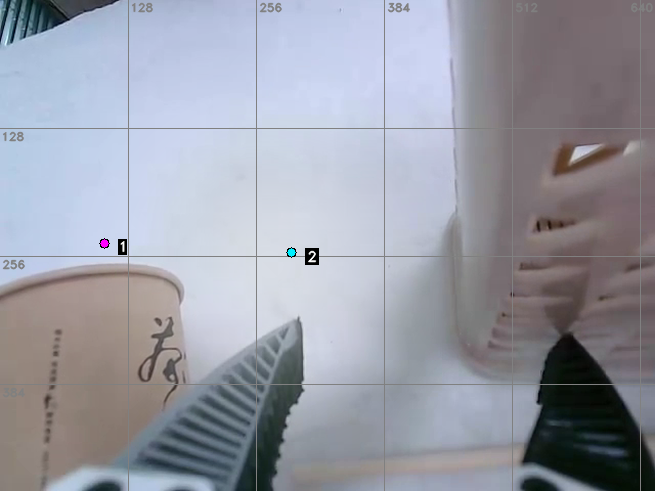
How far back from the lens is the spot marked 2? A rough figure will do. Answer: The camera is 20 centimeters from the spot marked 2.
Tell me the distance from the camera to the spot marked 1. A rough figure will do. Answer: Roughly 23 centimeters.
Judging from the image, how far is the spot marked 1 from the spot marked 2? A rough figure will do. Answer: Just about 10 centimeters.
